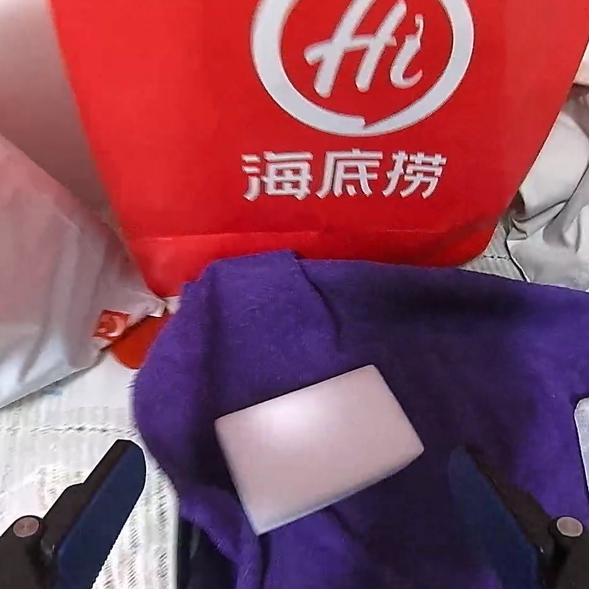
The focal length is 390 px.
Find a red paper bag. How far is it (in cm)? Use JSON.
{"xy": [323, 74], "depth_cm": 12.1}
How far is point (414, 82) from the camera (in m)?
0.12
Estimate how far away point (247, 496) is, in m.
0.15
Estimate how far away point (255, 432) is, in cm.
15.8
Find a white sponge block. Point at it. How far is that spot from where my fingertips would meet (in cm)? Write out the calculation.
Where the fingertips would meet: pixel (296, 438), depth: about 13.1 cm
White sponge block: pixel (317, 454), depth: about 15.7 cm
Ahead = object depth - fingertip depth = 15.7 - 13.1 = 2.6 cm
Right of the fingertips: about 0.9 cm
Down from the fingertips: about 1.4 cm
Distance = sqrt(ahead^2 + right^2 + down^2) = sqrt(2.6^2 + 0.9^2 + 1.4^2) = 3.1 cm
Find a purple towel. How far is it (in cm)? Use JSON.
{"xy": [431, 353], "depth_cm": 22.2}
